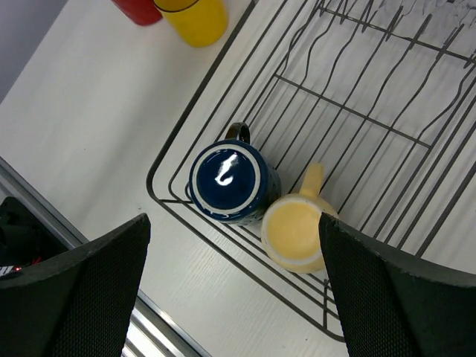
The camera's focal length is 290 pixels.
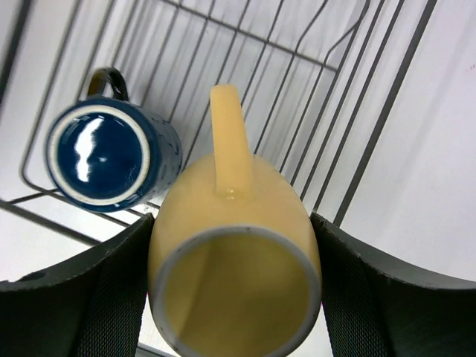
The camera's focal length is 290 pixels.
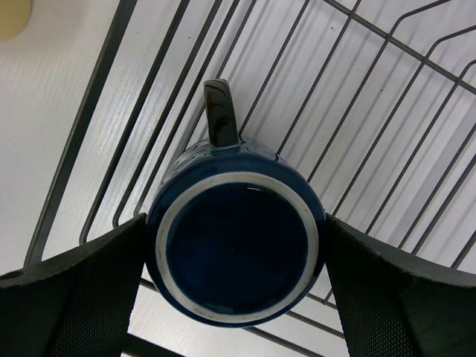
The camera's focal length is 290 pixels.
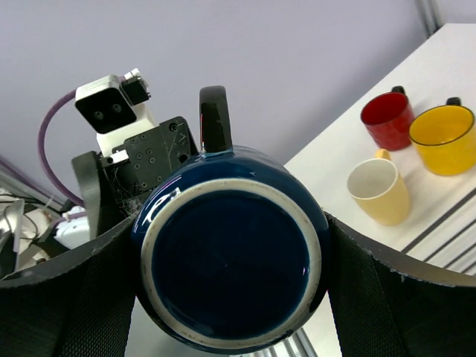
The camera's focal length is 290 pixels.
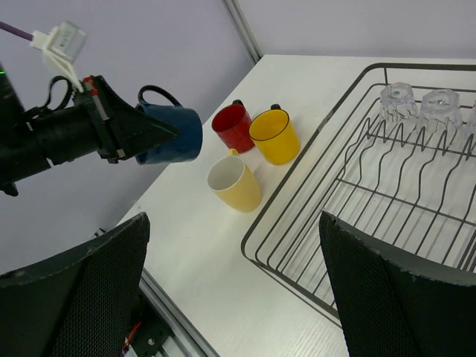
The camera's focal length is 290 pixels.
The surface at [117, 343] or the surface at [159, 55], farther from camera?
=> the surface at [159, 55]
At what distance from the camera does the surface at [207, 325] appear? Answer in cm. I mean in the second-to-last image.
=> 11.2 cm
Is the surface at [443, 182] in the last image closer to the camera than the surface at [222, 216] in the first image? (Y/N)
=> N
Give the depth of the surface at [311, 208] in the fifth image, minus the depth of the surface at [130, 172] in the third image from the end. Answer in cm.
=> 30.1 cm
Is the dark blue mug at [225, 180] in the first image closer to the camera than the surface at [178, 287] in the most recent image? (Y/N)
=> Y
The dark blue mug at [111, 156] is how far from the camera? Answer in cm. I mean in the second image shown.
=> 20.4 cm
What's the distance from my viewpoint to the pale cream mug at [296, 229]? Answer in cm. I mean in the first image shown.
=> 24.0 cm
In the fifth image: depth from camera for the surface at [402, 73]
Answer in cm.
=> 61.1 cm
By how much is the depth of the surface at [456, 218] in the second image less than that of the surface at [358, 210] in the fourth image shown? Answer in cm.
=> 24.0 cm
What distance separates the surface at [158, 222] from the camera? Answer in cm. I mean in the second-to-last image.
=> 10.5 cm
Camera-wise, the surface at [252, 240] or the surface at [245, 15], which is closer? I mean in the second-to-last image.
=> the surface at [252, 240]
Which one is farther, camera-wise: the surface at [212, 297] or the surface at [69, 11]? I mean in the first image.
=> the surface at [69, 11]
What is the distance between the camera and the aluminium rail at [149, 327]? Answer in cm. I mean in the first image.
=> 39.4 cm
